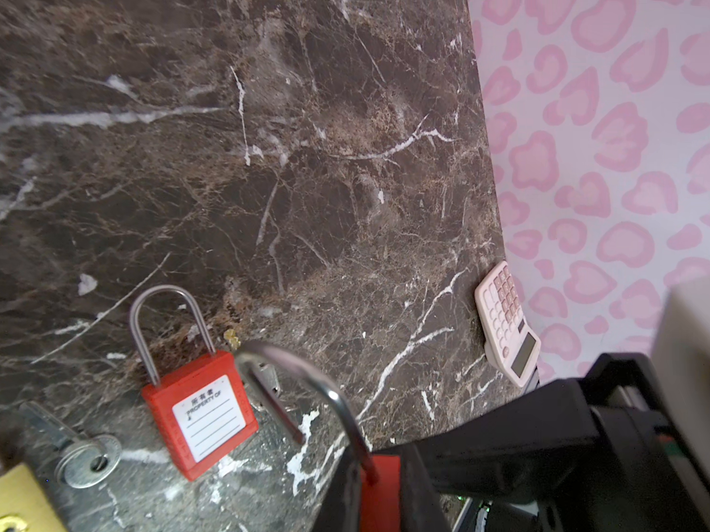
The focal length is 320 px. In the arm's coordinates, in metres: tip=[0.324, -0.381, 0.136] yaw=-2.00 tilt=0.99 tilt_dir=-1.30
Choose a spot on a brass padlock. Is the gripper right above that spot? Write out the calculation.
Brass padlock: pixel (3, 525)
Where the gripper would land: (215, 402)
Offset right in the picture ~ -0.068 m
Offset up in the picture ~ -0.027 m
Picture right, in the arm's axes = (cos(yaw), sin(yaw)) = (cos(-2.00), sin(-2.00)) = (-0.416, -0.909)
Picture up, in the arm's axes = (-sin(yaw), cos(yaw)) = (0.909, -0.416)
Move = offset right * picture right + offset up * picture up = -0.068 * (-0.416, -0.909) + (-0.027) * (0.909, -0.416) = (0.004, 0.073) m
Goal = tip + move = (0.324, -0.381) + (0.004, 0.073) = (0.328, -0.308) m
Distance to move = sqrt(0.004**2 + 0.073**2) = 0.073 m
Lined up (within 0.02 m)? 0.073 >= 0.02, so no
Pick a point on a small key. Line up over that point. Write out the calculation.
Small key: pixel (89, 457)
Where the gripper would land: (215, 402)
Offset right in the picture ~ -0.044 m
Offset up in the picture ~ -0.017 m
Picture right, in the arm's axes = (cos(yaw), sin(yaw)) = (cos(-2.00), sin(-2.00)) = (-0.416, -0.909)
Picture up, in the arm's axes = (-sin(yaw), cos(yaw)) = (0.909, -0.416)
Move = offset right * picture right + offset up * picture up = -0.044 * (-0.416, -0.909) + (-0.017) * (0.909, -0.416) = (0.003, 0.047) m
Goal = tip + move = (0.324, -0.381) + (0.003, 0.047) = (0.327, -0.334) m
Distance to move = sqrt(0.003**2 + 0.047**2) = 0.047 m
Lined up before the move (within 0.02 m)? 0.047 >= 0.02, so no
